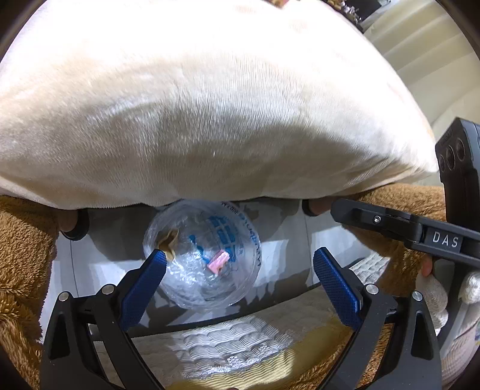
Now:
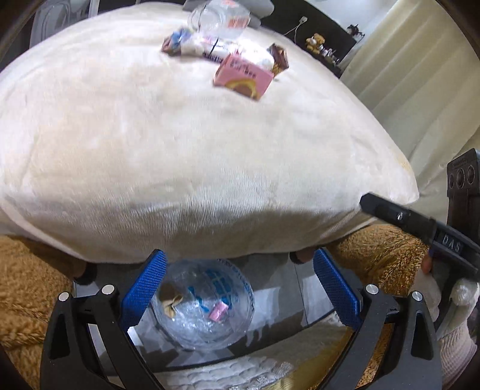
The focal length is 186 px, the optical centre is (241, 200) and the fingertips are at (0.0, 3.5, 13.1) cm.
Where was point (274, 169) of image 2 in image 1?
[307, 76]
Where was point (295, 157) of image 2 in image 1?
[330, 71]
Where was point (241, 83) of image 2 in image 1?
out of view
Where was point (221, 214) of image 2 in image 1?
[228, 120]
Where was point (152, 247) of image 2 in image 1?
[129, 181]
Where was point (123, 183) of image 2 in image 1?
[79, 76]
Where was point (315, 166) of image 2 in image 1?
[354, 90]
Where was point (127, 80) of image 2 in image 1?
out of view
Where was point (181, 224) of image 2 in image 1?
[163, 135]
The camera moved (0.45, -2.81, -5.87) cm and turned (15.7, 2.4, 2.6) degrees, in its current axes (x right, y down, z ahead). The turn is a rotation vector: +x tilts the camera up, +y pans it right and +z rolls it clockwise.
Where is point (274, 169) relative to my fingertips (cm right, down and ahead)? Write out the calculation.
In image 1: (307, 76)
Lens distortion: too large to triangulate
Depth: about 18.5 cm
Right of the camera = (x - centre x) * depth / focal length = (274 - 241) * 18.5 / 186 = 3.3 cm
Down from the camera = (y - centre y) * depth / focal length = (169 - 200) * 18.5 / 186 = -3.1 cm
From the fingertips = (right, down, depth) - fingertips = (3.3, -3.1, 18.5) - (0.0, 3.5, 13.1) = (3.3, -6.6, 5.4) cm
Between the fingers? no
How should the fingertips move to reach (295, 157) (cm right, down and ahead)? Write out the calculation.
In image 1: (330, 71)
Lens distortion: too large to triangulate
Depth: about 20.5 cm
Right of the camera: about 6.2 cm
Down from the camera: about -5.0 cm
From the fingertips = (right, down, depth) - fingertips = (6.2, -5.0, 20.5) - (0.0, 3.5, 13.1) = (6.2, -8.5, 7.4) cm
Between the fingers? no
